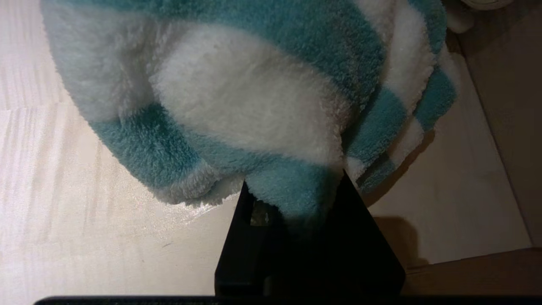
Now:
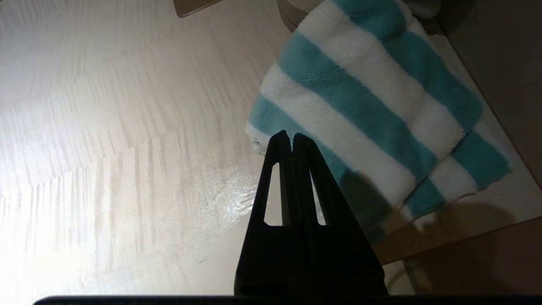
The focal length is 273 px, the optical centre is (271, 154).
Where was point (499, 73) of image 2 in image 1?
[513, 105]
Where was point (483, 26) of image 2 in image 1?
[511, 54]
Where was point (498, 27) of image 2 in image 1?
[528, 58]
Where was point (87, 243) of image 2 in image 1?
[16, 203]
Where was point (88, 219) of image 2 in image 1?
[24, 172]
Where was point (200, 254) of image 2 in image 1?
[166, 236]
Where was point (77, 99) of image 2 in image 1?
[33, 22]
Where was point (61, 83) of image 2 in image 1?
out of view
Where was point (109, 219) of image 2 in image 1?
[55, 177]
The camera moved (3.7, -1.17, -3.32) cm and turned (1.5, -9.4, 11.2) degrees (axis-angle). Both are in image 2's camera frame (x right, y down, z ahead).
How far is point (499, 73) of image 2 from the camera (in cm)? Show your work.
Match in image 1: (513, 105)
Lens distortion: small
With the camera's turn undone = (513, 105) rotated by (-1.5, 9.4, -11.2) degrees = (588, 45)
Shift in x = 588 - 499 = 89 px
Pixels from centre = 588 - 271 = 317 px
Depth = (focal length * move right - pixels from centre * move ahead) / shift = (273 * 3.7 - 317 * (-3.32)) / 89 = (1010.1 - (-1052.44)) / 89 = 2062.54 / 89 = 23.2 cm
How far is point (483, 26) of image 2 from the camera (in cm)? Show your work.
Match in image 1: (511, 54)
Lens distortion: small
With the camera's turn undone = (511, 54) rotated by (-1.5, 9.4, -11.2) degrees = (571, -11)
Shift in x = 571 - 483 = 88 px
Pixels from centre = 571 - 271 = 300 px
Depth = (focal length * move right - pixels from centre * move ahead) / shift = (273 * 3.7 - 300 * (-3.32)) / 88 = (1010.1 - (-996)) / 88 = 2006.1 / 88 = 22.8 cm
